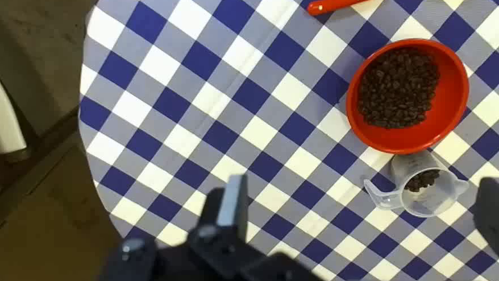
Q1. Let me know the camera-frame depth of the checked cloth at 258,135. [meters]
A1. 0.636 m

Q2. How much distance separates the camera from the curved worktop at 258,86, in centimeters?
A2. 60.4 cm

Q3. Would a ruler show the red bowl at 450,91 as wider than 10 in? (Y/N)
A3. N

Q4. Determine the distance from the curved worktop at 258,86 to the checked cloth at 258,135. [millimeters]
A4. 77 mm

